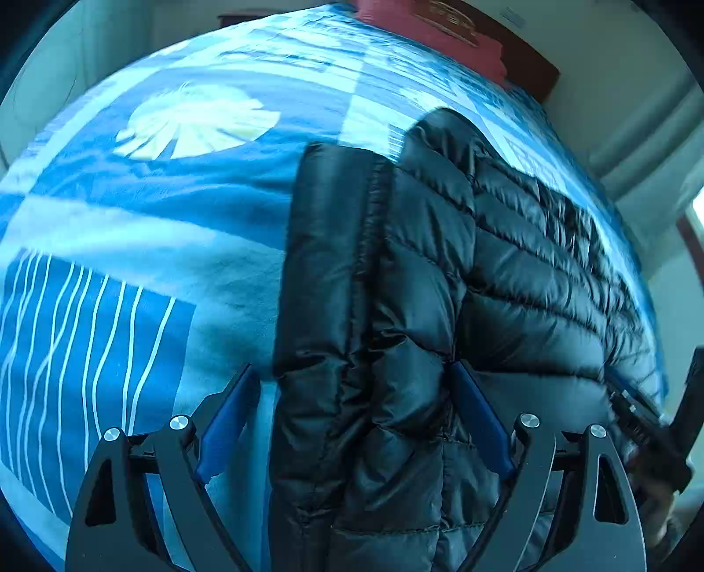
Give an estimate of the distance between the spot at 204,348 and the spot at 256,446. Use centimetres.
Somewhere around 4.5 centimetres.

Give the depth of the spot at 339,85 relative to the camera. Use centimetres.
23.5 centimetres, roughly.

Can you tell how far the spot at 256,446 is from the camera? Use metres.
Somewhere near 0.089 metres.

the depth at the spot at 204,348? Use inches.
3.8 inches, roughly.

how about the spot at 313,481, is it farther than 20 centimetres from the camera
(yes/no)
No.

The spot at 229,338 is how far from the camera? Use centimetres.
Close to 10.2 centimetres.

